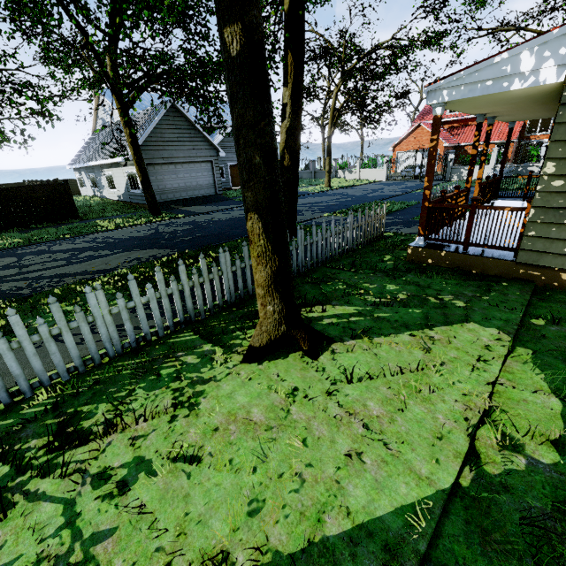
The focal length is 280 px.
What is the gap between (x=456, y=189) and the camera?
24.6 feet

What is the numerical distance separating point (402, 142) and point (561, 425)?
39.9 metres

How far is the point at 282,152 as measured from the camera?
9.05 meters

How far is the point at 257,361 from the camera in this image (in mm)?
3633

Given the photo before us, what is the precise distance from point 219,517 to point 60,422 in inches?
81.9

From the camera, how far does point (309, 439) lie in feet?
8.34

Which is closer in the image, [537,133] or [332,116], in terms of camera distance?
[332,116]

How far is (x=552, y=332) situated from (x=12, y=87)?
16.2 meters

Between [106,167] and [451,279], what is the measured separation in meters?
25.5

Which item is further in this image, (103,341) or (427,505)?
(103,341)

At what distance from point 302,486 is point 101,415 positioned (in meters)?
2.25

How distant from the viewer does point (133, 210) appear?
18453 mm

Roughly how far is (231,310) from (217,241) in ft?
19.4

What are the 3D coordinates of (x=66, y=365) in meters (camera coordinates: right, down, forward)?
(-3.02, 1.15, 3.95)

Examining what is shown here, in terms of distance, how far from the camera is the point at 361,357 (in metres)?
3.55

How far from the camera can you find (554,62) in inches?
164

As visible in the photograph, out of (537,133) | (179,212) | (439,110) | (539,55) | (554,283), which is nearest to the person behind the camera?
(539,55)

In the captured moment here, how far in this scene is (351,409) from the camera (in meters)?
2.83

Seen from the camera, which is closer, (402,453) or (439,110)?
(402,453)

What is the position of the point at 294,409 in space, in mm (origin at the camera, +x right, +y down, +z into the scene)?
(121, 1282, 2879)

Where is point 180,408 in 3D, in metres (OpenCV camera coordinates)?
(-1.07, 1.31, 2.97)

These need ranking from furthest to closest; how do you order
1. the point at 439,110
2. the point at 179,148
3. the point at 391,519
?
the point at 179,148 > the point at 439,110 > the point at 391,519

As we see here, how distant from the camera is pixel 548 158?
452cm
